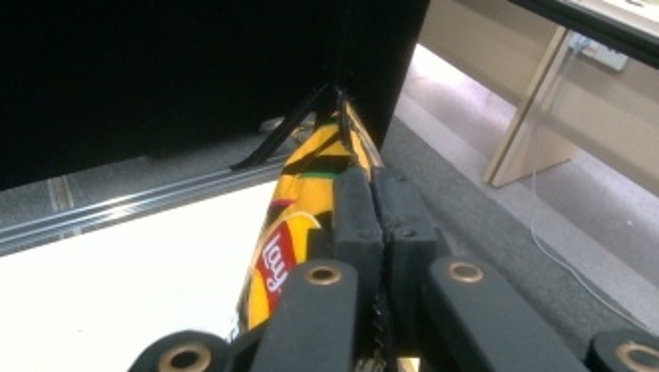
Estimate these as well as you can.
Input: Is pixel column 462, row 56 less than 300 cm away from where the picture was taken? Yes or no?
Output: Yes.
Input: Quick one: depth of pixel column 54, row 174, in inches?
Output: The camera is 49.2 in from pixel column 54, row 174.
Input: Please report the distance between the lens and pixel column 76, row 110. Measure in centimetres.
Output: Maybe 115.2 cm.
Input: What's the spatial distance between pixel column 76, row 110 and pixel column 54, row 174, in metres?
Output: About 0.229 m apart.
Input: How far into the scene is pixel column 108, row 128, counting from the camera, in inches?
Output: About 48.9 in.
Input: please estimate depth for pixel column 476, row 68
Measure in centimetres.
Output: It's about 164.0 cm away.
